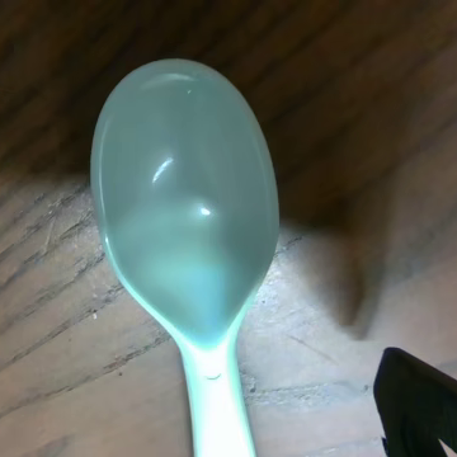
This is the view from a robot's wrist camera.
wrist frame vert delta from the gripper axis to the spoon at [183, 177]:
Up by 5 cm
range to the spoon:
7 cm
